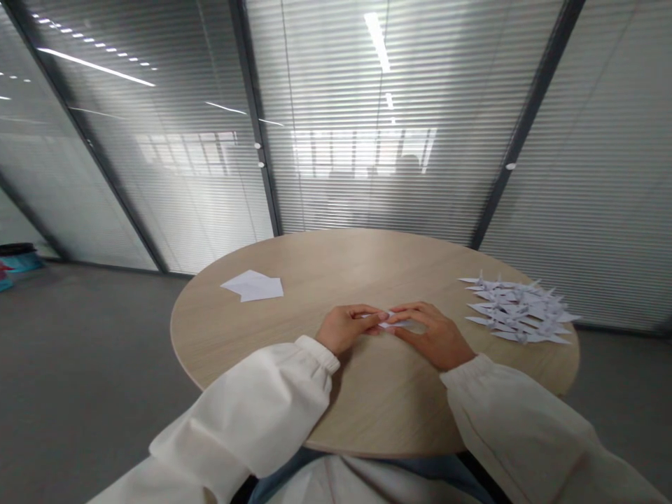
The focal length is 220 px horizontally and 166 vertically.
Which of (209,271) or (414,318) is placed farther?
(209,271)

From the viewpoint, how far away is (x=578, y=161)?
877mm

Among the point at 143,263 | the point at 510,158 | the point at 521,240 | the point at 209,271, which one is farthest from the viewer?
the point at 143,263

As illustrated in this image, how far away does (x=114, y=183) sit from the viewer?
154.5 centimetres

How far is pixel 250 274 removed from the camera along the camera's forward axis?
580mm

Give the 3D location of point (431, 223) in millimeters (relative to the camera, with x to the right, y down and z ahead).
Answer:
(679, -268, 1579)

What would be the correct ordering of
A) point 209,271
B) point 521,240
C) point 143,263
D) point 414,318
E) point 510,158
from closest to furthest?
point 414,318 → point 209,271 → point 510,158 → point 521,240 → point 143,263

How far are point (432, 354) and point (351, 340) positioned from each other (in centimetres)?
10.3

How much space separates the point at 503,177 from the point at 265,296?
44.44 inches

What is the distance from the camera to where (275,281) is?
1.801 ft

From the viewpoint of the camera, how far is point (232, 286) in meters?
0.527

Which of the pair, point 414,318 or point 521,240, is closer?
point 414,318

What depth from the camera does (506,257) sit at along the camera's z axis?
1.068m

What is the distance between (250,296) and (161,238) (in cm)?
179.0

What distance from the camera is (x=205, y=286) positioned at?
528 mm

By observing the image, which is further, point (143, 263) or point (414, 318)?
point (143, 263)

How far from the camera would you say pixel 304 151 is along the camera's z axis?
23.745 feet

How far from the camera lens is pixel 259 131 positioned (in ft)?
3.462

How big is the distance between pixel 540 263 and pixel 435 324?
1164 mm

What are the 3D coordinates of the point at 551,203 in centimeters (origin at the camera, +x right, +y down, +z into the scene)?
(93.1, -28.2, 94.2)

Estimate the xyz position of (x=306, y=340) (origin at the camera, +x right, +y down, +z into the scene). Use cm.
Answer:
(-3.8, 15.3, 29.1)

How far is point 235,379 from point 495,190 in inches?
48.05

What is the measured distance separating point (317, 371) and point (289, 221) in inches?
47.10
